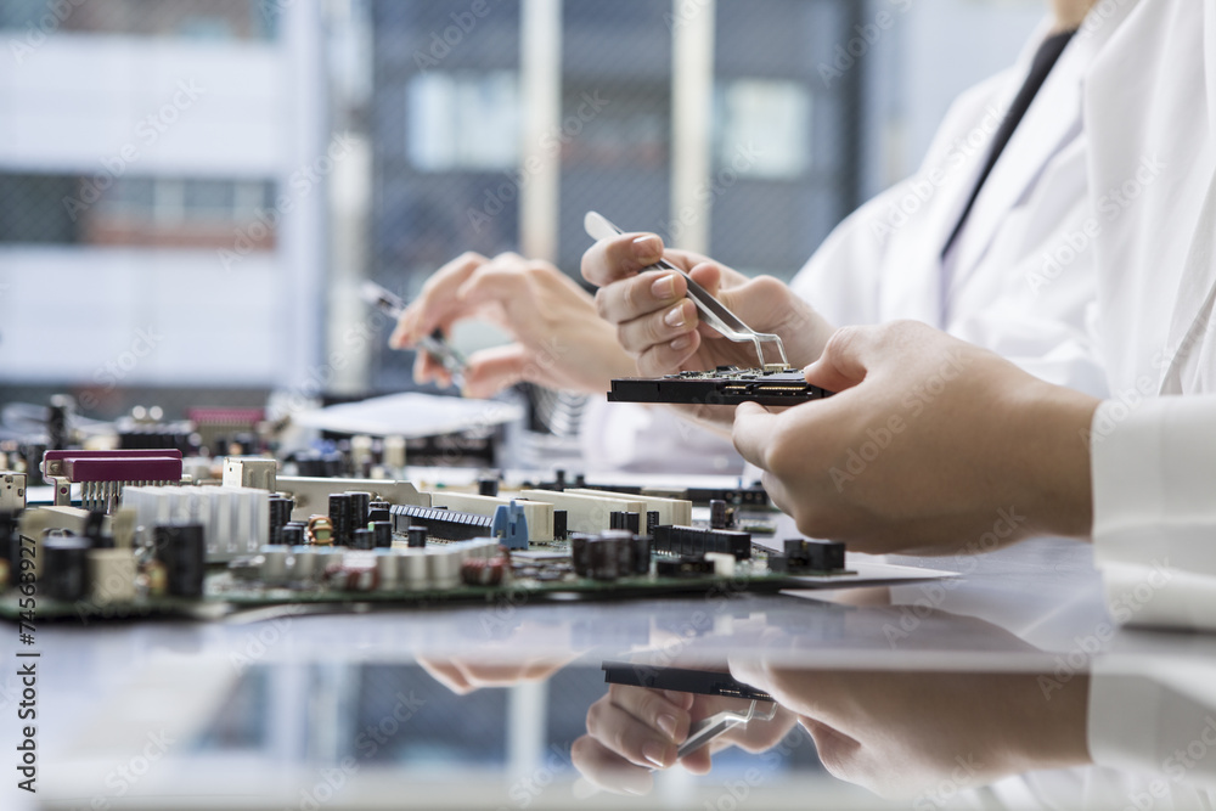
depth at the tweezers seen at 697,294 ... 0.755m
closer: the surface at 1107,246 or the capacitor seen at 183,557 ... the capacitor seen at 183,557
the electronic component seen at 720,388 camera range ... 0.631m
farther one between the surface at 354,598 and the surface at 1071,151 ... the surface at 1071,151
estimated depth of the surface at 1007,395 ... 0.553m
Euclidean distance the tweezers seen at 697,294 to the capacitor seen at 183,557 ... 0.317m
